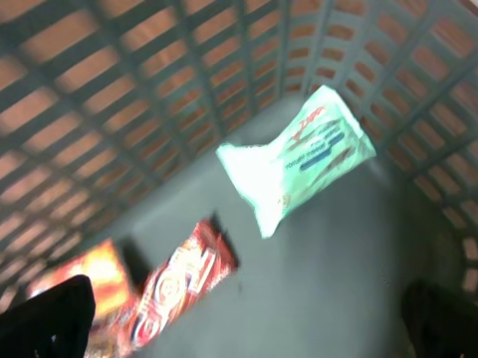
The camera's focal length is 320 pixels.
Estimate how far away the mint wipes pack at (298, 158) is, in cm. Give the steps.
Actual size ≈ 12.3 cm
Opposite edges: (240, 193), (359, 124)
Apparent size = √((359 - 240)² + (193 - 124)²) = 138 px
Depth = focal length × actual size / apparent size = 320 × 12.3 / 138 = 28.5 cm
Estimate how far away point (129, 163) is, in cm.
20.6
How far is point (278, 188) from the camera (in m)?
0.265
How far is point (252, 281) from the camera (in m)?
0.254
